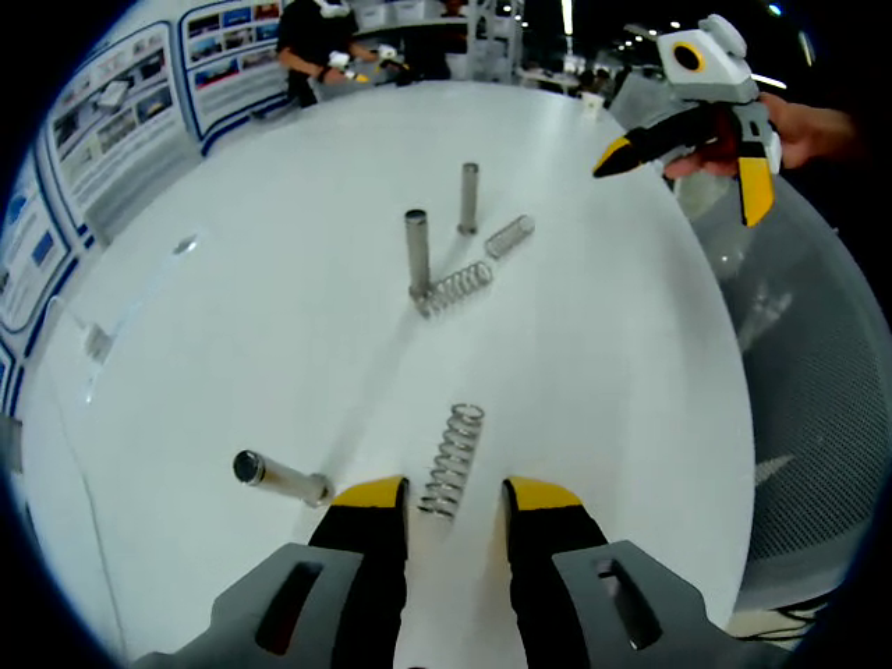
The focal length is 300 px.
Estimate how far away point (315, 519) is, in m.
0.109
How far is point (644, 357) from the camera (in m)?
0.159
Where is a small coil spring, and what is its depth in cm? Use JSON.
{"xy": [441, 501], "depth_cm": 11.7}
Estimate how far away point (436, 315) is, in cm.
17.6
